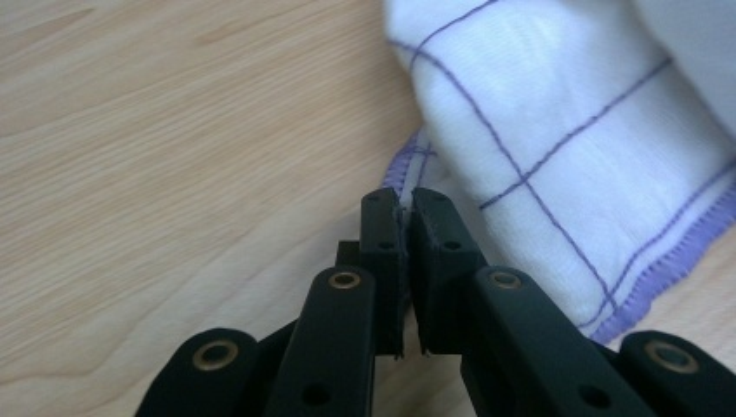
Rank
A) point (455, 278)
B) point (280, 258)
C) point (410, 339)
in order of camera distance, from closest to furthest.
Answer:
point (455, 278) → point (410, 339) → point (280, 258)

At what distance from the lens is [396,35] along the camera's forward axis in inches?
3.83

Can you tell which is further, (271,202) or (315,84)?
(315,84)

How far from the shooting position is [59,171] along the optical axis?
0.137 metres

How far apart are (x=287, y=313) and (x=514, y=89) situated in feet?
0.276

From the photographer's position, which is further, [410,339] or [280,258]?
[280,258]

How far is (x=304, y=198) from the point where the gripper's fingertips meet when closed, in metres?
0.034

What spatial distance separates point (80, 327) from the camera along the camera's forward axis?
0.112 metres

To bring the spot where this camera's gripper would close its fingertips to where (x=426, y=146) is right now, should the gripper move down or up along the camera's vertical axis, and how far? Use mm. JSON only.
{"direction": "up", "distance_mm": 26}

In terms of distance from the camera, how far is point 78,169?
0.137 m

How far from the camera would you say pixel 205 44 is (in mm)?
159

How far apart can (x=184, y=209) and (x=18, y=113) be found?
9.3 centimetres

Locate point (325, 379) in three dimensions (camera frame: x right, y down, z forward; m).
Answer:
(-0.006, 0.022, 0.049)

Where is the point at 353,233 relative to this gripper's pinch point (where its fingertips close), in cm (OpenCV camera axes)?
(-1.4, 0.0, 0.3)

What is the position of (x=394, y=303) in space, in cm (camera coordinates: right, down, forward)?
(0.5, 1.9, 7.5)

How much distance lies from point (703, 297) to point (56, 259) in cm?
19.3

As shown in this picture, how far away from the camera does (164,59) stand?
0.517ft

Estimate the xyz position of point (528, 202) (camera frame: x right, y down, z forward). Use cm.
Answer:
(3.6, -0.1, 8.4)

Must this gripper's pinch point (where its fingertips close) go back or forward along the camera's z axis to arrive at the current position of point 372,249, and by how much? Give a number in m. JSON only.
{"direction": "back", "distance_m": 0.039}

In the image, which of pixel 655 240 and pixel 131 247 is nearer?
pixel 655 240

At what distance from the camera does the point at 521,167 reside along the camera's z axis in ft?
0.279

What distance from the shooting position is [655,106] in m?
0.098

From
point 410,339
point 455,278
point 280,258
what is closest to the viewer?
point 455,278

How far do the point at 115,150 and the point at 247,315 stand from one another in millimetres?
85

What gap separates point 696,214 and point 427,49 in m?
0.077

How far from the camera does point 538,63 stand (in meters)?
0.090
